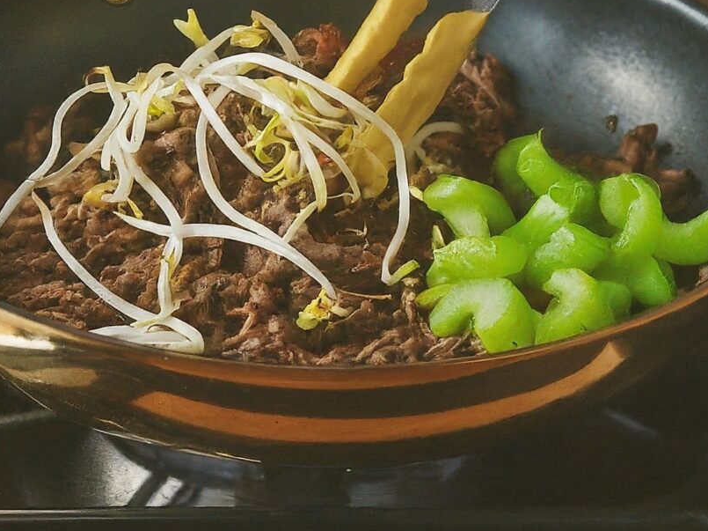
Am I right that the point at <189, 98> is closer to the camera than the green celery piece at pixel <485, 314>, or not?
No.
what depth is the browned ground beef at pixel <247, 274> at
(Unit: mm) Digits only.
527
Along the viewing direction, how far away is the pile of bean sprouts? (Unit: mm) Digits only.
574
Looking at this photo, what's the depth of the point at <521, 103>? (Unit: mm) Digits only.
627
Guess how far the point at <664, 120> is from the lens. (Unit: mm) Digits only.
601
